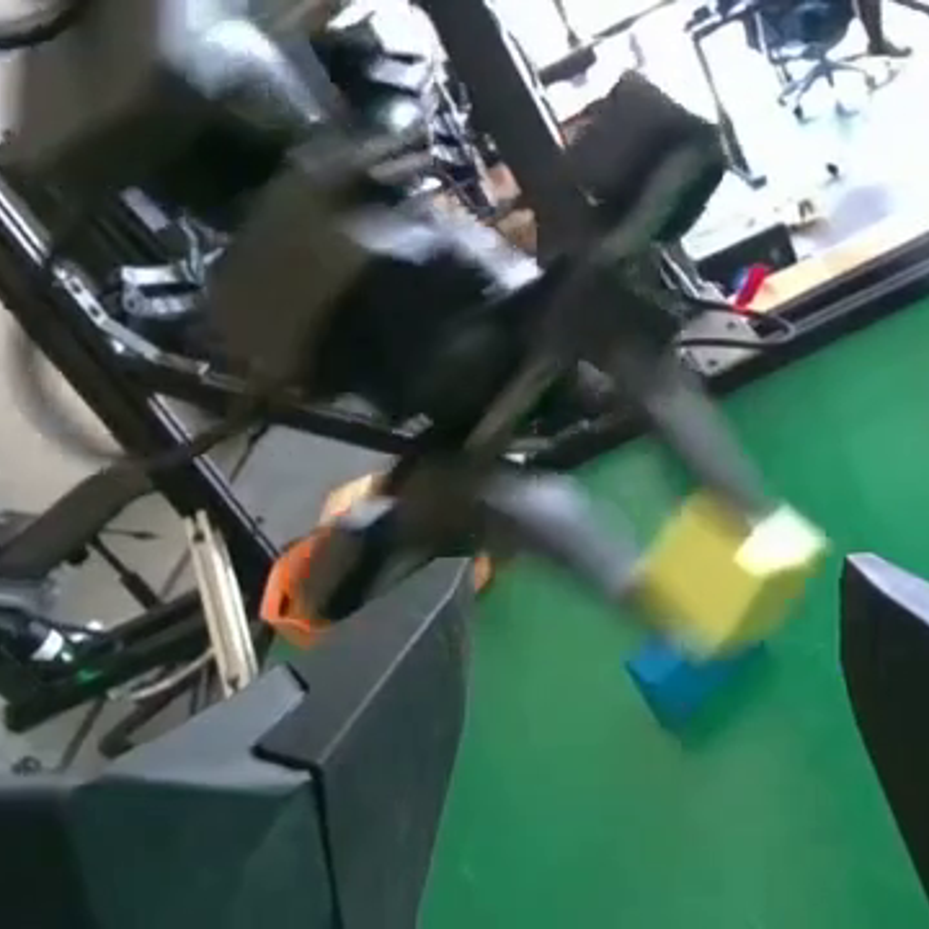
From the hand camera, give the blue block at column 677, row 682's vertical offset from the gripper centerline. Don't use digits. Down: seven inches.
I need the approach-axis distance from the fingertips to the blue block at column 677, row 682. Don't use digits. Nine inches.
